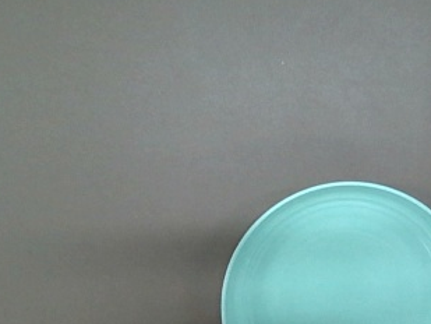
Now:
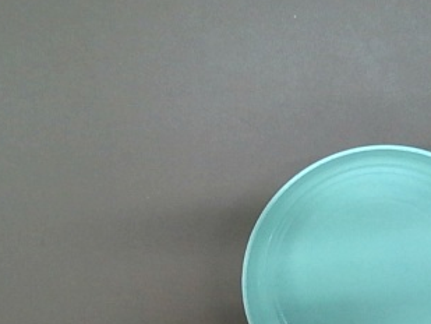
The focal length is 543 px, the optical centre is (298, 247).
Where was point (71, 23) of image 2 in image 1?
[75, 52]
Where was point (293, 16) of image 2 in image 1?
[281, 62]
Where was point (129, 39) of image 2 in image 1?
[128, 71]
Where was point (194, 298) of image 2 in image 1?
[173, 312]
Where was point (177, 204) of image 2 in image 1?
[164, 224]
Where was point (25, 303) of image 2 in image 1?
[7, 312]
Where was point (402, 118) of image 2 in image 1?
[373, 158]
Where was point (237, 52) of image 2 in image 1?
[229, 90]
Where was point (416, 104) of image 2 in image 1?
[385, 147]
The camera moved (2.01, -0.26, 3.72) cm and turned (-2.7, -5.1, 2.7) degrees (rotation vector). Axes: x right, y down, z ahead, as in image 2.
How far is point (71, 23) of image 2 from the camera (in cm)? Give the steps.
Same point in image 1: (75, 52)
Lens distortion: small
Corrected for the turn = (75, 52) rotated by (2.7, 5.1, -2.7) degrees = (117, 39)
Disparity in x = 117 - 71 = 46 px
Pixels from centre = 117 - 298 = -181 px
Depth = (focal length * move right - pixels from centre * move ahead) / disparity = (543 * 2.01 - (-181) * 3.72) / 46 = (1091.43 - (-673.32)) / 46 = 1764.75 / 46 = 38.4 cm
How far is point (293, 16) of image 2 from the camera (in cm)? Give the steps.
Same point in image 1: (281, 62)
Lens distortion: small
Corrected for the turn = (281, 62) rotated by (2.7, 5.1, -2.7) degrees = (320, 33)
Disparity in x = 320 - 293 = 27 px
Pixels from centre = 320 - 298 = 22 px
Depth = (focal length * move right - pixels from centre * move ahead) / disparity = (543 * 2.01 - 22 * 3.72) / 27 = (1091.43 - 81.84) / 27 = 1009.59 / 27 = 37.4 cm
